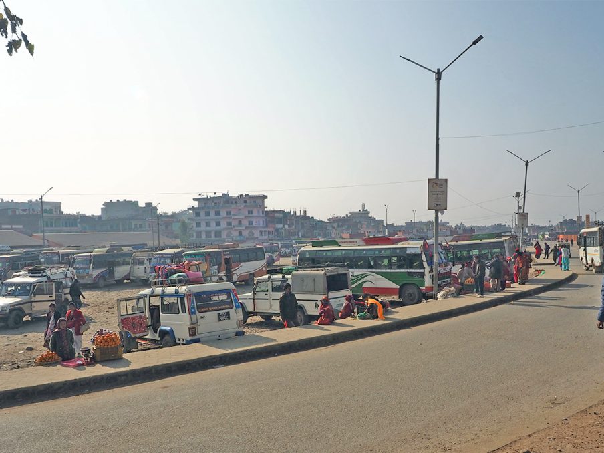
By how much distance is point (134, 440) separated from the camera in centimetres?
641

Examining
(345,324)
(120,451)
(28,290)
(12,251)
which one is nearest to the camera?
(120,451)

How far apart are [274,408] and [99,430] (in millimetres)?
2414

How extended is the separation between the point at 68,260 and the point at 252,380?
40170 millimetres

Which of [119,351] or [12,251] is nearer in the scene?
[119,351]

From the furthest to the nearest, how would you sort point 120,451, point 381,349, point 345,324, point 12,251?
point 12,251
point 345,324
point 381,349
point 120,451

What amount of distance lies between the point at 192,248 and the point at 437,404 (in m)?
39.3

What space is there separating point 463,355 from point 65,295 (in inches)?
885

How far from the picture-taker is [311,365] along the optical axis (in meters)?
10.3

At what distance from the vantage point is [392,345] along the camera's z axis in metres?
12.2

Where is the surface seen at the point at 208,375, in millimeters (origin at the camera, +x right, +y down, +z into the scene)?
(-1848, 2923, 10080)

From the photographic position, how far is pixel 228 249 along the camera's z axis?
39242mm

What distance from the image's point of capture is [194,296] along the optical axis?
1338cm

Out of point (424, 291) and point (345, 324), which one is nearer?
point (345, 324)

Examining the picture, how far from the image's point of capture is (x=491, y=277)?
2296cm

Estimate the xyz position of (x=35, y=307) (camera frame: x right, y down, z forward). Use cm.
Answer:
(-1140, 347, 2174)

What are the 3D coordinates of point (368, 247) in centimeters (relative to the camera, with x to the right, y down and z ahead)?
(332, 105, 2586)

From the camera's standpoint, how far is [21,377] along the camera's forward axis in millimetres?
9529

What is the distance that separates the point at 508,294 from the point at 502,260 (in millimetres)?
3004

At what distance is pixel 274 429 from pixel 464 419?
2523 millimetres

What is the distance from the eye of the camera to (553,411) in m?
7.12

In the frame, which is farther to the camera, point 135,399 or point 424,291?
point 424,291

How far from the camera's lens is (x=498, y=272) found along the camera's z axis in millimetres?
22828
